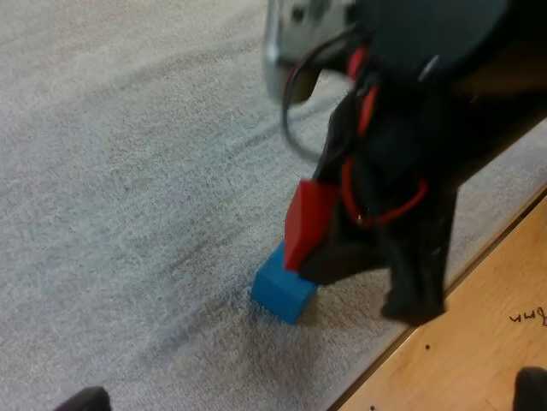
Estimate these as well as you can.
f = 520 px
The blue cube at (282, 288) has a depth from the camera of 0.365 m.
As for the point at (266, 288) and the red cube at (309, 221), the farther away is the point at (266, 288).
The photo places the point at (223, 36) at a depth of 0.583 m.
